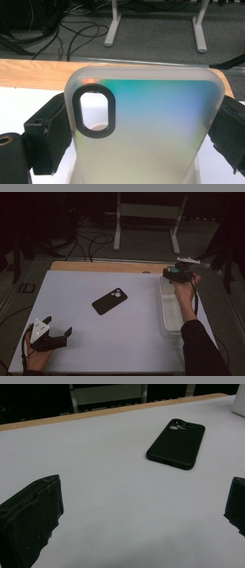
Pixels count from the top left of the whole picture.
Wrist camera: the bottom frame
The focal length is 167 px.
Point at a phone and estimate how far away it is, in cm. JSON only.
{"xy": [177, 443], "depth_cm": 29.3}
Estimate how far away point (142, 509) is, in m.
0.195
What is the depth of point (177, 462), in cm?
25.2
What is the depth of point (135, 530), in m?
0.174
